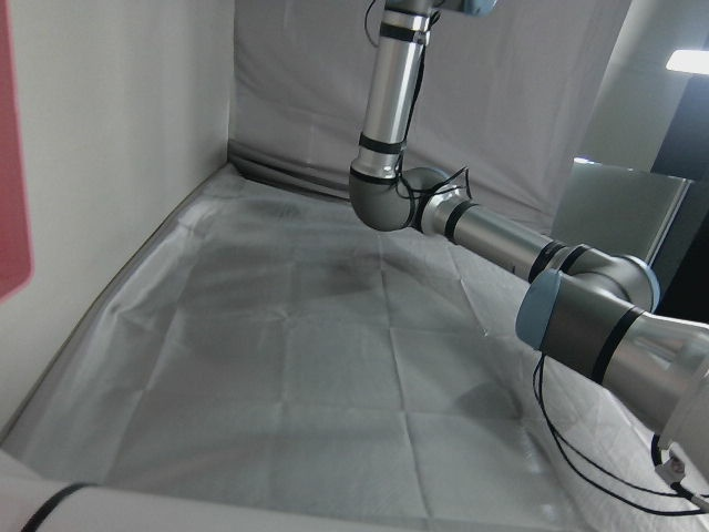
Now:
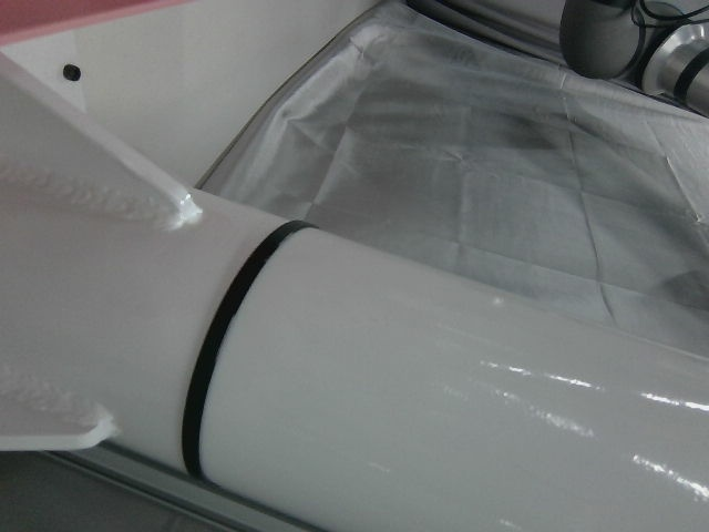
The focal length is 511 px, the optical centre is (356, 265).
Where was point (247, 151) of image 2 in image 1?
[76, 354]
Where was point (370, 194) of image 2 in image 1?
[200, 370]
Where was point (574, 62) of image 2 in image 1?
[367, 222]
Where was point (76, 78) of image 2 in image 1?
out of view
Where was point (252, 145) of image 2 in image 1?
[81, 348]
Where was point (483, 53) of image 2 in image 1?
[307, 207]
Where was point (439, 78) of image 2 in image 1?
[266, 238]
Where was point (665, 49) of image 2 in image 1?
[433, 204]
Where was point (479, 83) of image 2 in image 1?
[303, 237]
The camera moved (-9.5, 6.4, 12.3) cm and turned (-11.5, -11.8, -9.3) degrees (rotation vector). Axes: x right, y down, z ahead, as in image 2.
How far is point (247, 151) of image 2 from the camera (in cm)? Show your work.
Same point in image 1: (76, 354)
Lens distortion: small
With the camera's turn undone = (76, 354) rotated by (11.5, 11.8, 9.3) degrees = (200, 214)
Parallax in y = 214 − 151 = 63 px
Pixels from centre = 214 − 265 = -51 px
Depth = (focal length × move down − pixels from centre × move ahead) / parallax = (511 × 6.4 − (-51) × 12.3) / 63 = (3270.4 − (-627.3)) / 63 = 3897.7 / 63 = 61.9 cm
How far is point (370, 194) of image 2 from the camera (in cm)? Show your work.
Same point in image 1: (200, 370)
Lens distortion: small
With the camera's turn undone = (200, 370) rotated by (11.5, 11.8, 9.3) degrees = (305, 247)
Parallax in x = 305 − 370 = -65 px
Pixels from centre = 305 − 356 = -51 px
Depth = (focal length × move right − pixels from centre × move ahead) / parallax = (511 × (-9.5) − (-51) × 12.3) / (-65) = (-4854.5 − (-627.3)) / (-65) = -4227.2 / (-65) = 65.0 cm
